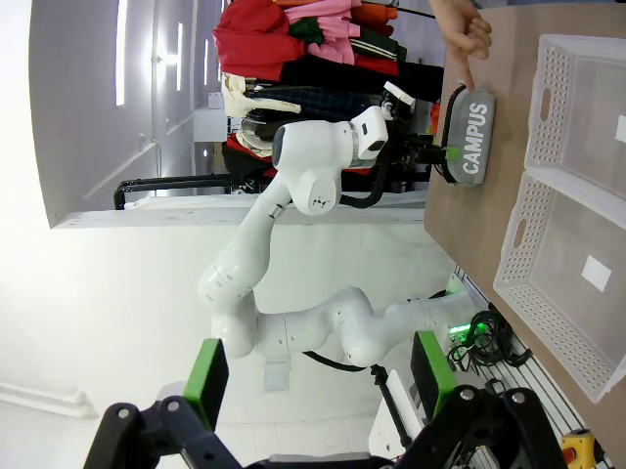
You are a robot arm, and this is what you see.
How far is pixel (136, 245) from pixel (107, 73) in metres?
Answer: 1.7 meters
Would you say pixel (471, 263) or pixel (80, 208) is farther from the camera?
Answer: Pixel (80, 208)
What's the range from the camera to pixel (136, 245) in metres?
Answer: 1.8 meters
Measure how much further back pixel (94, 134) is relative to pixel (237, 96). Give it in metres.
Answer: 0.6 meters
What depth does the camera see pixel (107, 73) at in metres?
Answer: 2.3 meters
how far away is pixel (520, 73) from the camera in this shot
Give it in metres.
Answer: 0.5 meters
